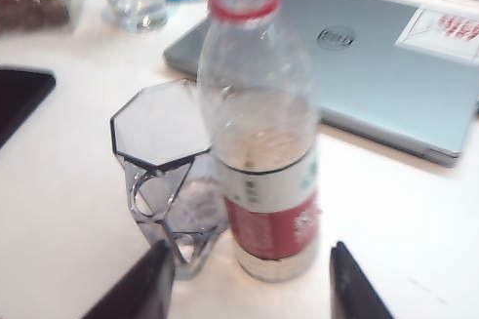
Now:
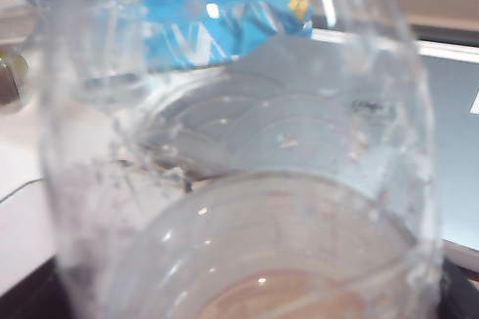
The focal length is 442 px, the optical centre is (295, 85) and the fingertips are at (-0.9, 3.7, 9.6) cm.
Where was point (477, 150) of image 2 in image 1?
[390, 71]
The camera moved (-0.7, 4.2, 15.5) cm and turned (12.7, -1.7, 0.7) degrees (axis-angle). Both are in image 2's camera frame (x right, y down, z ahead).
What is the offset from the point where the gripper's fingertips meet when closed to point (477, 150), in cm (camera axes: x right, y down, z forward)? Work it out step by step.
In image 1: (390, 71)
Lens distortion: small
With the camera's turn undone = (390, 71) rotated by (-12.7, 1.7, -0.7) degrees = (406, 169)
Parallax in x = 406 - 477 = -71 px
Pixels from centre = 406 - 295 = 111 px
Depth = (focal length * move right - pixels from centre * move ahead) / parallax = (442 * (-0.7) - 111 * 15.5) / (-71) = (-309.4 - 1720.5) / (-71) = -2029.9 / (-71) = 28.6 cm
Right of the camera = (x - centre x) * depth / focal length = (477 - 295) * 28.6 / 442 = 11.8 cm
Down from the camera = (y - centre y) * depth / focal length = (150 - 85) * 28.6 / 442 = 4.2 cm
Offset = (right, down, depth) - fingertips = (11.8, 4.2, 28.6) - (-0.9, 3.7, 9.6) = (12.7, 0.5, 19.0) cm
Between the fingers? no
